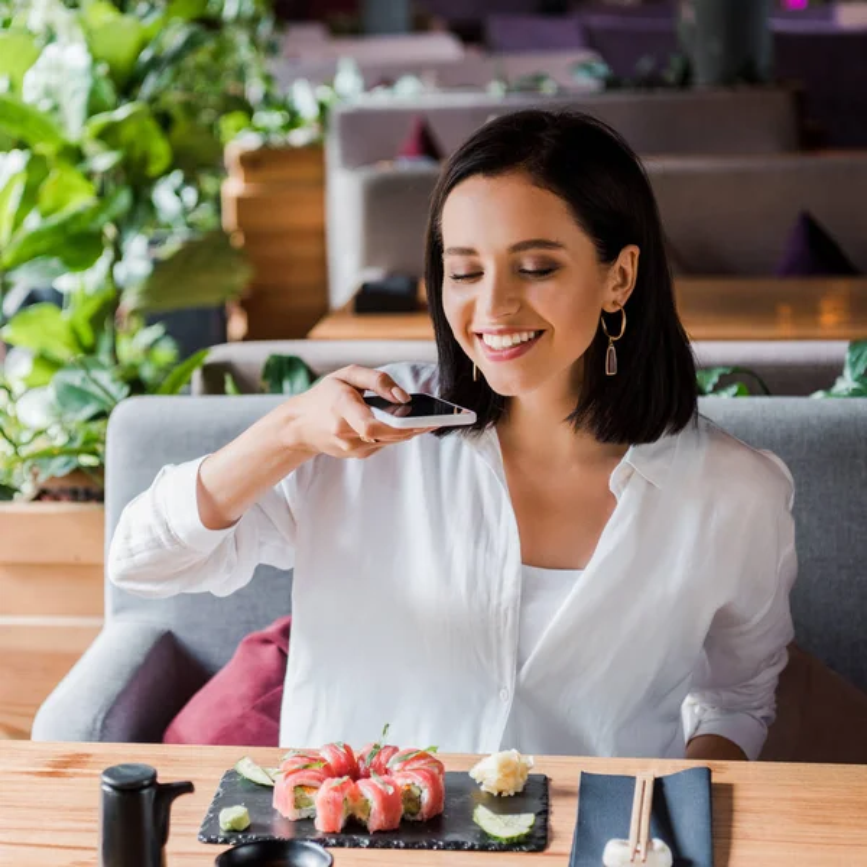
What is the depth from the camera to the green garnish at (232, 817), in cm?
184.7
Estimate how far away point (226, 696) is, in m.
2.464
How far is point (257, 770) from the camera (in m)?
1.931
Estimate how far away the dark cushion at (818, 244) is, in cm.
488.2
